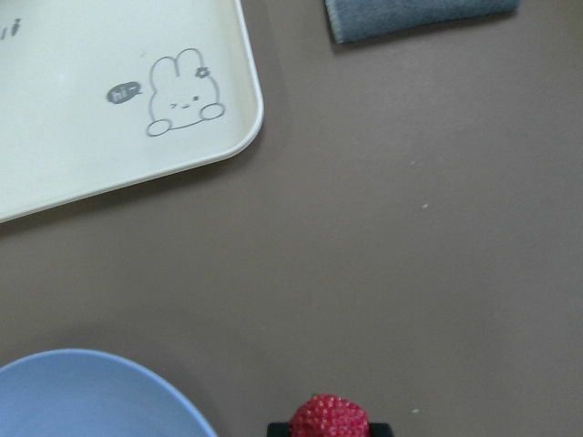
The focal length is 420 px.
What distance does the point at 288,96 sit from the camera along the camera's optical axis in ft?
0.96

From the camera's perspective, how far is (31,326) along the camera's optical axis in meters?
0.29

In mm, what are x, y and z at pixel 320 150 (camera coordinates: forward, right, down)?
(279, 18, -44)

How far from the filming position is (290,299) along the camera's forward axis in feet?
0.85

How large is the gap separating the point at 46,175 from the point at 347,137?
0.23 metres

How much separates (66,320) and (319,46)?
258 mm

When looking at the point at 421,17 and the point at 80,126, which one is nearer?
the point at 421,17

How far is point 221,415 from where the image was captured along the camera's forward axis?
0.25 meters

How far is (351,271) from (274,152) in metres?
0.10

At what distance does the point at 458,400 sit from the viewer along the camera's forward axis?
0.23 metres

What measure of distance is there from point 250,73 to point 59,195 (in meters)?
0.17

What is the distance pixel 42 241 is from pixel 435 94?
29.3 centimetres

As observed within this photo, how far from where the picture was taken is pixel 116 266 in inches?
11.39

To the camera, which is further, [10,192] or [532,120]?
[10,192]

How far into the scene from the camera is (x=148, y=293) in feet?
0.92

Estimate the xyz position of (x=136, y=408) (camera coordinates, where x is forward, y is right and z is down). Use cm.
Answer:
(25.3, -9.4, 11.5)

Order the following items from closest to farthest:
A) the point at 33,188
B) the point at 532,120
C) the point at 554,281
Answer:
the point at 554,281, the point at 532,120, the point at 33,188

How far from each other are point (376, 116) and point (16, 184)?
27.1cm

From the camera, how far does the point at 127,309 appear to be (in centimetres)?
28.0

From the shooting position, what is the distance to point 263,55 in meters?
0.30

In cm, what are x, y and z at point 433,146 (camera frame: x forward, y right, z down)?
(26.5, 8.8, -4.5)

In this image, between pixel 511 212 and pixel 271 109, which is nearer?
pixel 511 212

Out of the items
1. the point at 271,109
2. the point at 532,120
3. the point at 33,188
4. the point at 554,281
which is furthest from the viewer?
the point at 33,188
